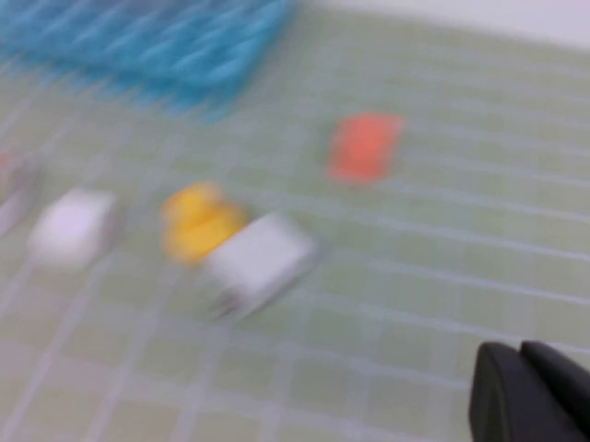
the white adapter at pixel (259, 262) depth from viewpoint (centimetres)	36.9
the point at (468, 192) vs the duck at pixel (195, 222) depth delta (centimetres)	6.1
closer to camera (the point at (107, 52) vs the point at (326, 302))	point at (326, 302)
